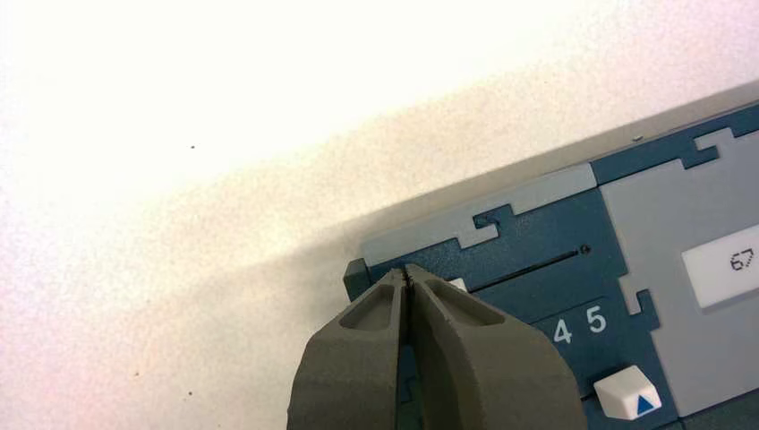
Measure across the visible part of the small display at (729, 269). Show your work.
Actual span ~ 2.5 cm
Edges: (718, 238), (739, 294)
Apparent span = sqrt((739 - 718)**2 + (294 - 238)**2) = 60 px
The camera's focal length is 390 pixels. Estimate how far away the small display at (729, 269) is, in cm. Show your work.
Depth = focal length * actual span / apparent span = 390 * 2.5 / 60 = 16.2 cm
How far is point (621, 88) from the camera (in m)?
0.244
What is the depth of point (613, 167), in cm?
15.7
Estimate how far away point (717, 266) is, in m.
0.158
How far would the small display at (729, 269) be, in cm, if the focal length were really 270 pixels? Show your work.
Depth = focal length * actual span / apparent span = 270 * 2.5 / 60 = 11.2 cm
